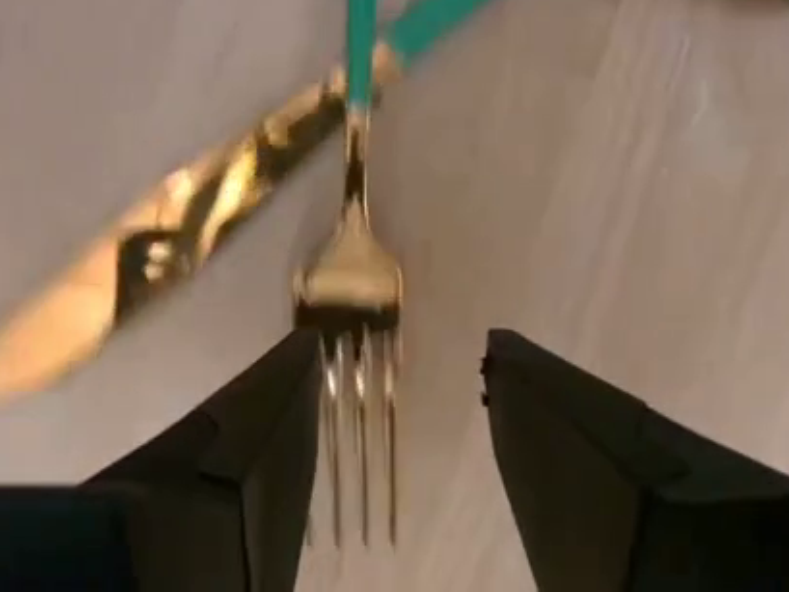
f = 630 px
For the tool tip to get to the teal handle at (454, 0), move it 1 centimetre right, 6 centimetres up and 5 centimetres forward.
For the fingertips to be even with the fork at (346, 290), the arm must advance 4 centimetres.
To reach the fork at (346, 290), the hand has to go left.
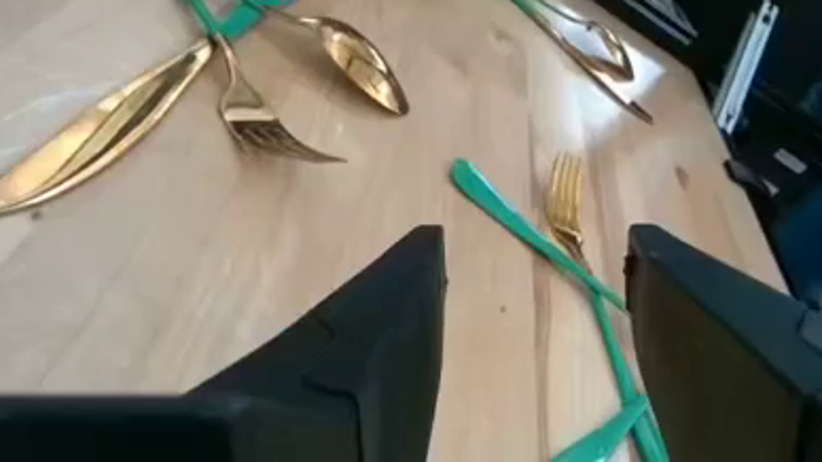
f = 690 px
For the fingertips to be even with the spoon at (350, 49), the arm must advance 24 centimetres.
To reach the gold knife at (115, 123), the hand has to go left.
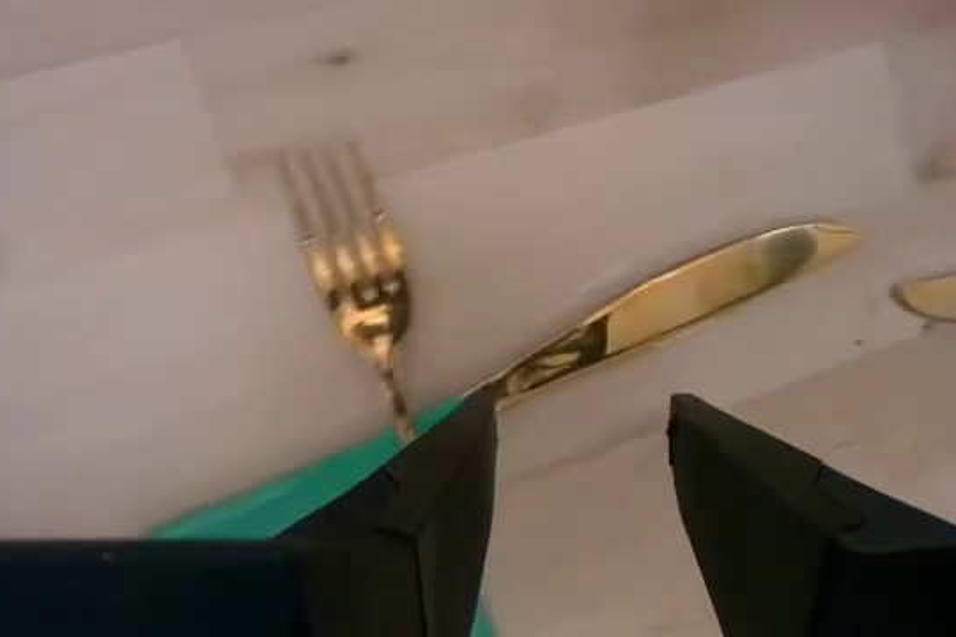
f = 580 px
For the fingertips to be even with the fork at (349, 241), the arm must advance 6 centimetres.
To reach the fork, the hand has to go left.
